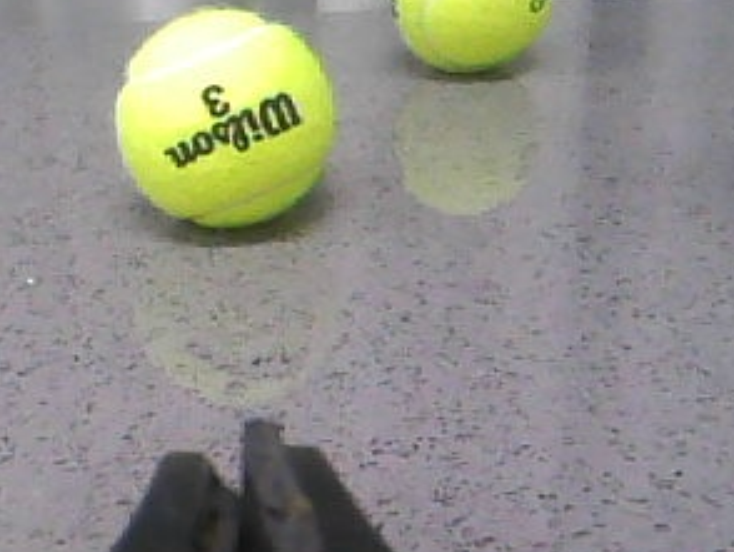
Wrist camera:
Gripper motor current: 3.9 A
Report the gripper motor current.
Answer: 3.9 A
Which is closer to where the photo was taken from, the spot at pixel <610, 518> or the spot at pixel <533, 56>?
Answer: spot at pixel <610, 518>
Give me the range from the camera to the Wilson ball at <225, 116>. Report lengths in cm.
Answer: 34.9
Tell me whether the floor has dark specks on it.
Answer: Yes, the floor is covered in dark specks.
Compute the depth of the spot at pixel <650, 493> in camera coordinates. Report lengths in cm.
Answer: 26.0
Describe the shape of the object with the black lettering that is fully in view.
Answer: It is round, like a sphere.
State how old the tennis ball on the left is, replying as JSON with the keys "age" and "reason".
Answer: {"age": null, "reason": "The ball's age can't be told from a photo."}
